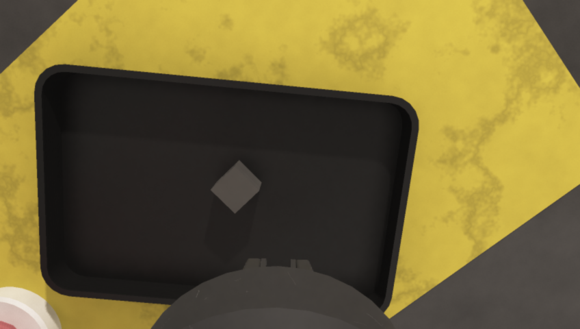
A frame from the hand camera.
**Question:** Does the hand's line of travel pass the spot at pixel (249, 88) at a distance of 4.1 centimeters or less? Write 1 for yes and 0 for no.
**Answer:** 0

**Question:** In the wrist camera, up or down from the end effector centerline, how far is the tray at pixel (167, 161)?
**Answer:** Go 1 centimeter up.

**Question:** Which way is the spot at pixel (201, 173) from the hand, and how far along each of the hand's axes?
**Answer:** Should be 7 centimeters to the left, 0 centimeters up and 18 centimeters forward.

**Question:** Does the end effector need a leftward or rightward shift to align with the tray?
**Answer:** I'm going with left.

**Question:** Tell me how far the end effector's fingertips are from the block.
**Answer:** About 16 centimeters.

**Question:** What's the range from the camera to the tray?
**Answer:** Maybe 34 centimeters.

